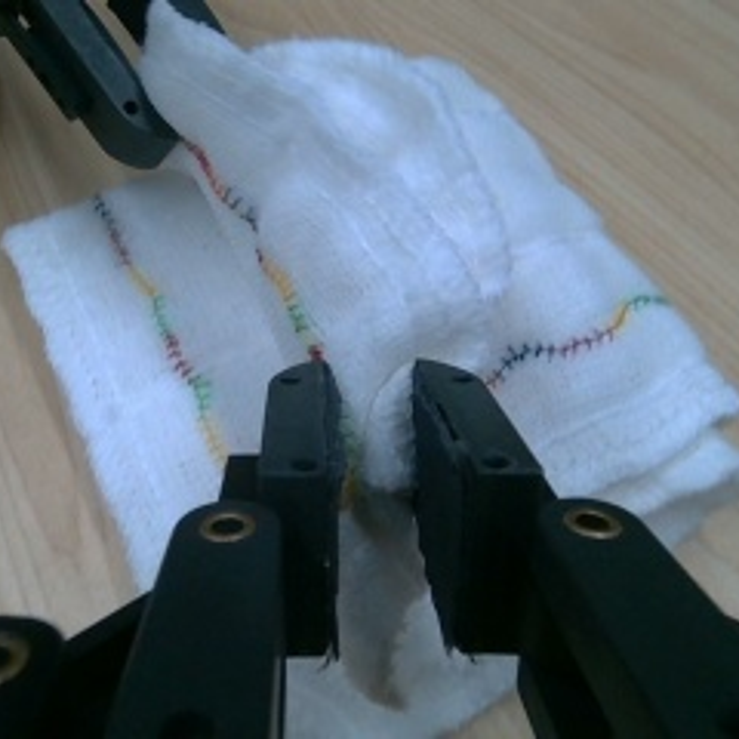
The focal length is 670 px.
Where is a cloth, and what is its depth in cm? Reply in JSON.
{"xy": [355, 229], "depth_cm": 10.8}
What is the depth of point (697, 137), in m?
0.219
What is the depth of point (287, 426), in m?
0.082
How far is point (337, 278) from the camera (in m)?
0.107
